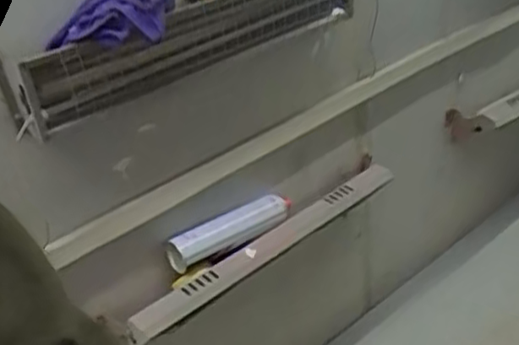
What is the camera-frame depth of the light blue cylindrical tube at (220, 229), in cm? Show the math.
Opposite edges: (167, 259), (289, 201)
True span across the line of sight ≈ 25.9 cm
Apparent span = sqrt((289 - 167)^2 + (259 - 201)^2) = 135 px
Focal length ≈ 670 px
Depth = focal length * true span / apparent span = 670 * 25.9 / 135 = 128.5 cm
